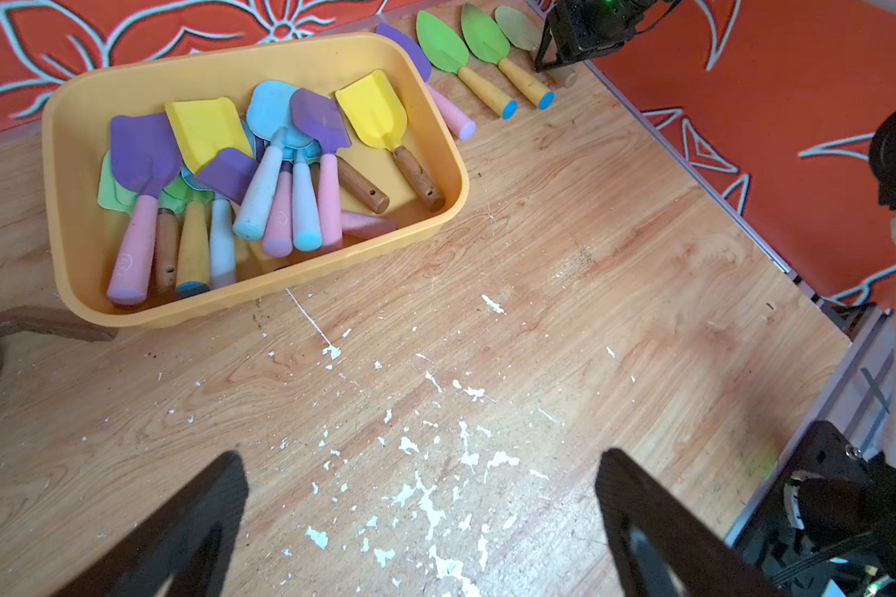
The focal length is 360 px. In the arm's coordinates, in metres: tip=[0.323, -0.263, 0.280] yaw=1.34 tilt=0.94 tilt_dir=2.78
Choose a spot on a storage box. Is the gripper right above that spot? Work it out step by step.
Storage box: pixel (231, 58)
Spot straight below the gripper: (369, 457)
Gap right in the picture: about -0.167 m
Gap up in the picture: about 0.350 m
Picture right, in the arm's axes = (cos(yaw), sin(yaw)) = (cos(1.34), sin(1.34)) = (0.229, 0.973)
Picture up, in the arm's axes = (-sin(yaw), cos(yaw)) = (-0.973, 0.229)
Move = gap right * picture right + gap up * picture up = -0.167 * (0.229, 0.973) + 0.350 * (-0.973, 0.229) = (-0.379, -0.082) m
Goal = tip + move = (0.323, -0.263) + (-0.379, -0.082) = (-0.056, -0.345) m
Length of the move = sqrt((-0.379)^2 + (-0.082)^2) = 0.388 m
Lined up (within 0.02 m)? 0.388 >= 0.02, so no
